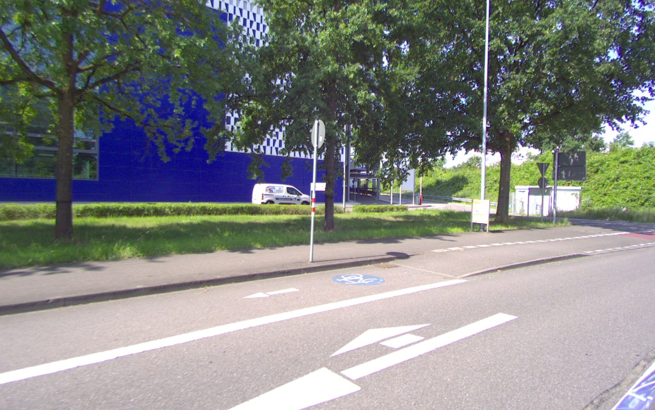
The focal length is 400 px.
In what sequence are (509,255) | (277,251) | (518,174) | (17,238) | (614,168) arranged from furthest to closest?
(518,174) → (614,168) → (17,238) → (509,255) → (277,251)

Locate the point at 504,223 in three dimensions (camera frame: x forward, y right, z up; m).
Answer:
(18.79, 8.34, -0.85)

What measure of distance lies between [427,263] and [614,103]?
16.0 metres

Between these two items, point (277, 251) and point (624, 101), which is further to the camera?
point (624, 101)

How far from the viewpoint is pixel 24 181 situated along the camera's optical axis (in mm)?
26752

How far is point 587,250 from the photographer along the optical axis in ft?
39.3

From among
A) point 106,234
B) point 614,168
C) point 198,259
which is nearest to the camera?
point 198,259

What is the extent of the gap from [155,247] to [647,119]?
20953 mm

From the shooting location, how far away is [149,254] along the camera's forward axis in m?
8.52

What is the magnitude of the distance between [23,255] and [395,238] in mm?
9399

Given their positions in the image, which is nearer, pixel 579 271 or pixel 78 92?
pixel 579 271

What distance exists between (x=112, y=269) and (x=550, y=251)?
35.0ft

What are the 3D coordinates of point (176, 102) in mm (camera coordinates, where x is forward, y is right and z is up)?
(8990, -3473, 2255)

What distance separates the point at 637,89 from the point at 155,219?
22432 millimetres

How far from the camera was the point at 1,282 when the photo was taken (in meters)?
5.95

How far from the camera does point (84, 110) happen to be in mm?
14175

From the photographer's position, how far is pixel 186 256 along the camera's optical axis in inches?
333

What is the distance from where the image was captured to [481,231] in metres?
15.6

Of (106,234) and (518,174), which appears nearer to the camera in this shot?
(106,234)

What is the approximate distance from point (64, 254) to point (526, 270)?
9.58 m

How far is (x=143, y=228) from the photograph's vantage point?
561 inches

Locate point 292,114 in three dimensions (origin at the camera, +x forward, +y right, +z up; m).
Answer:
(13.39, -1.20, 2.96)

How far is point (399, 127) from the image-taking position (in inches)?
717
